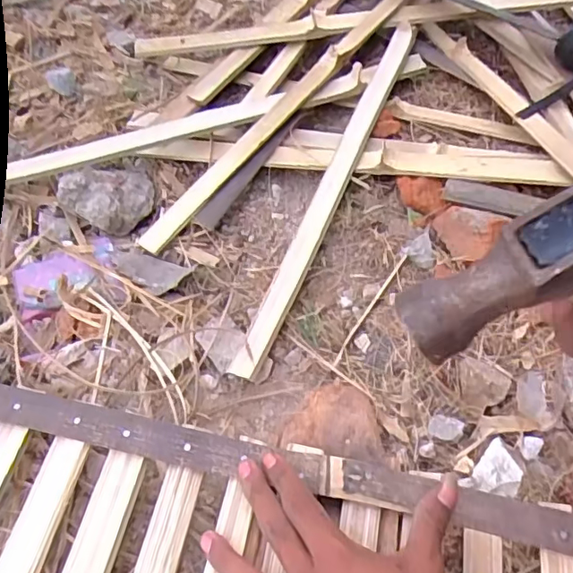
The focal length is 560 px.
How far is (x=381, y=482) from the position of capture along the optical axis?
0.374 metres

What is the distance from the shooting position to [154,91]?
66.6 centimetres

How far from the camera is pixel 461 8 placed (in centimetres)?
63.6

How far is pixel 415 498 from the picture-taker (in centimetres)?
36.7

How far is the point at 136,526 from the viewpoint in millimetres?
426

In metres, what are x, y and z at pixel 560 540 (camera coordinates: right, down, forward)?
(0.171, 0.159, 0.350)

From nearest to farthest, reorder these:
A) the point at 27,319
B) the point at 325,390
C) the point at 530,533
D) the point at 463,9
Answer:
the point at 530,533 → the point at 325,390 → the point at 27,319 → the point at 463,9

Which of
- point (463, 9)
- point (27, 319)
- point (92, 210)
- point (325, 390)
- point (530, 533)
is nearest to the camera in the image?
point (530, 533)

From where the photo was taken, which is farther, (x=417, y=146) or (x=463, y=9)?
(x=463, y=9)

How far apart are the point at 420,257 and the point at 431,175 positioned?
0.090 meters

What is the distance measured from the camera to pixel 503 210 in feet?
1.715

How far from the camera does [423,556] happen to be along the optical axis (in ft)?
1.043

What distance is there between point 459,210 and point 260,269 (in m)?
0.196

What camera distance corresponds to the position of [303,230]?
0.530m

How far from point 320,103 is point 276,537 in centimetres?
44.9

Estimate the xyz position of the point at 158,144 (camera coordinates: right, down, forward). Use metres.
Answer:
(-0.136, -0.151, 0.596)

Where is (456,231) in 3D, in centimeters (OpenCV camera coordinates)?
(15.8, -5.1, 52.1)

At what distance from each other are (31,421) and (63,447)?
30mm

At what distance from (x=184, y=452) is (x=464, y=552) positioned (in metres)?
0.210

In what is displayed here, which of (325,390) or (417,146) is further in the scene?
(417,146)

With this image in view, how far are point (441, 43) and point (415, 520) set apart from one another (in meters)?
0.536

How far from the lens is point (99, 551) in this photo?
366 millimetres

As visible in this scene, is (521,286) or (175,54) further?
(175,54)
